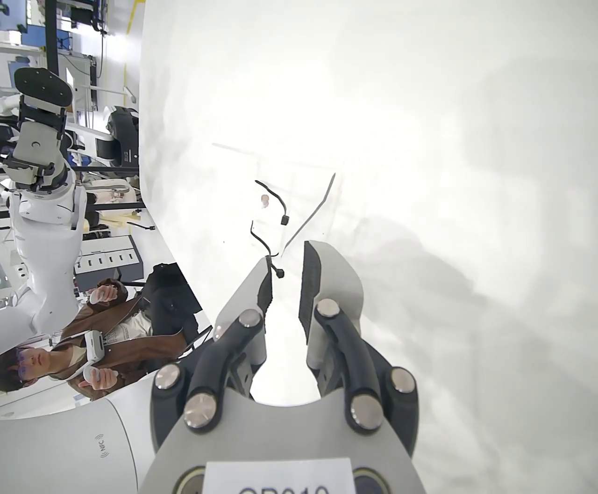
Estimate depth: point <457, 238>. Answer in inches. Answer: approximately 4.1 in
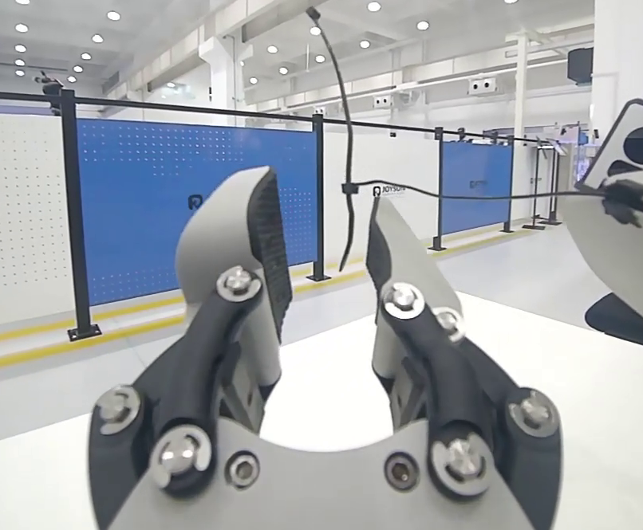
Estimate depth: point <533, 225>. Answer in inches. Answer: approximately 162.8 in
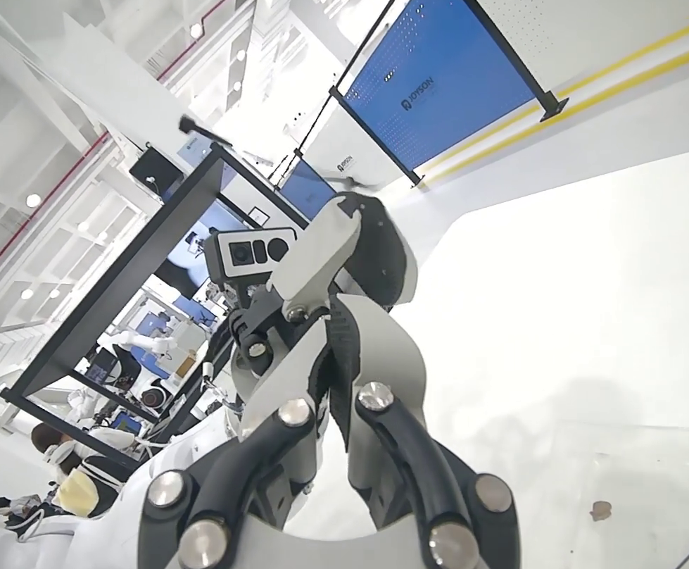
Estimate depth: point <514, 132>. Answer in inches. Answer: approximately 87.1 in
